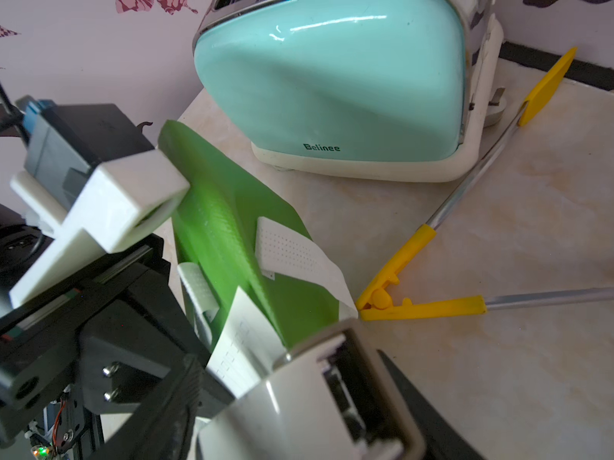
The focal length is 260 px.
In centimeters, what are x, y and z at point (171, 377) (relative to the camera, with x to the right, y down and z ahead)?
(-4.2, 4.3, 7.8)

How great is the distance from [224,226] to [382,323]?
219 mm

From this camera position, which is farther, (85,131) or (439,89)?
(439,89)

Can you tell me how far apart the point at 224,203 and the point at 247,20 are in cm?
15.9

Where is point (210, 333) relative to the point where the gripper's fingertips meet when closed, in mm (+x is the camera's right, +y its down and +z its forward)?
(-43, 3, 37)

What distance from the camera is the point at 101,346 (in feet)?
0.378

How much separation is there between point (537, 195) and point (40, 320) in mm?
374

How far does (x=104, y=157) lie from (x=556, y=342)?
12.66 inches

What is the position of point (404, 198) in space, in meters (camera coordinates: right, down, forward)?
(0.109, -0.034, 0.304)

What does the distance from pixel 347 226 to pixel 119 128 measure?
0.841ft

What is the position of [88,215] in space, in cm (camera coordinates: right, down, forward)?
(-8.3, -0.5, 9.0)

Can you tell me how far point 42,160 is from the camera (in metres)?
0.086

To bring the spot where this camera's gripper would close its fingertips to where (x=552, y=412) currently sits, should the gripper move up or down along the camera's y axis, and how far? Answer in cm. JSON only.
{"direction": "down", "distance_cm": 8.0}

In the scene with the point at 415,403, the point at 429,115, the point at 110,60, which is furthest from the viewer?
the point at 110,60

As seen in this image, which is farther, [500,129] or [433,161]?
[500,129]

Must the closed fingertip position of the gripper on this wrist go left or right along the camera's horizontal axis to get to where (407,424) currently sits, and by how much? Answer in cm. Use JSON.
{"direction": "right", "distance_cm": 3.2}

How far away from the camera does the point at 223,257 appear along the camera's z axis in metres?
0.113

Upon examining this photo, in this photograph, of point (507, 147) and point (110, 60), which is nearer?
point (507, 147)

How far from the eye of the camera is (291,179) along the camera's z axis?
372 mm

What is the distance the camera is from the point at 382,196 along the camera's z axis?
0.315m

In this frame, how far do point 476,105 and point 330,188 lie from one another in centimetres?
16.6

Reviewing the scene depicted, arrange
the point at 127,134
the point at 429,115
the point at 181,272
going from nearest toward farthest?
the point at 127,134 → the point at 181,272 → the point at 429,115

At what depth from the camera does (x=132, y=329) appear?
0.123 metres

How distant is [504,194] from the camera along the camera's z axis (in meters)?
0.270

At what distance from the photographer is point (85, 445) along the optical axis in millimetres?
371

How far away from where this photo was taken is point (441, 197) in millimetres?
289

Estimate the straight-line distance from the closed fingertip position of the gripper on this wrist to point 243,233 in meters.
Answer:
0.053
